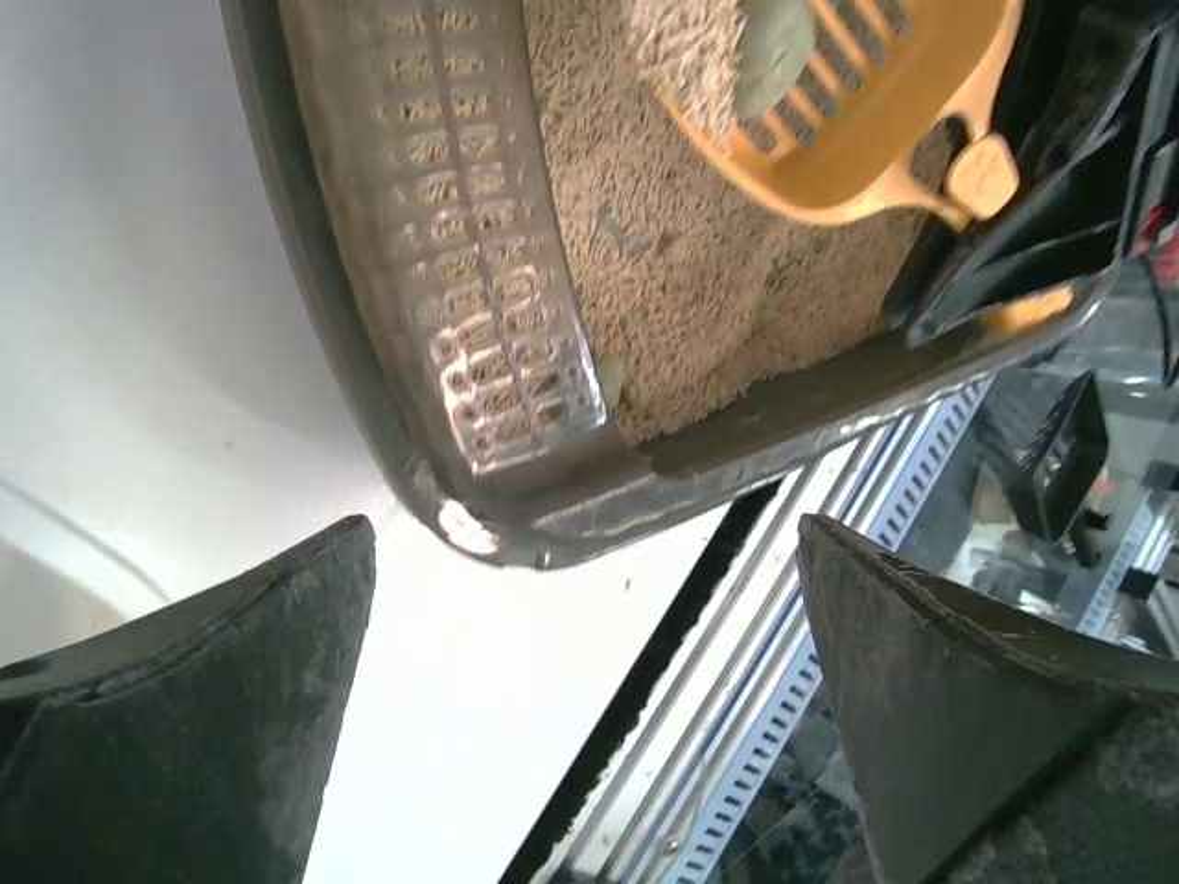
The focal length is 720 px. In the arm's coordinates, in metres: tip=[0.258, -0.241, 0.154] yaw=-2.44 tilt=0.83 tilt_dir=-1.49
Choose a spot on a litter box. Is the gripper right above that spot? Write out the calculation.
Litter box: at (535, 483)
Going straight down, the gripper lands at: (458, 462)
Error right in the picture ≈ 0.023 m
Error up in the picture ≈ -0.010 m
Picture right, in the arm's axes = (cos(yaw), sin(yaw)) = (cos(-2.44), sin(-2.44)) = (-0.764, -0.645)
Picture up, in the arm's axes = (-sin(yaw), cos(yaw)) = (0.645, -0.764)
Move = error right × picture right + error up × picture up = 0.023 × (-0.764, -0.645) + (-0.010) × (0.645, -0.764) = (-0.024, -0.007) m
Goal = tip + move = (0.258, -0.241) + (-0.024, -0.007) = (0.234, -0.248) m
Distance to move = √((-0.024)² + (-0.007)²) = 0.025 m
Lined up (within 0.02 m)? 0.025 ≥ 0.02, so no
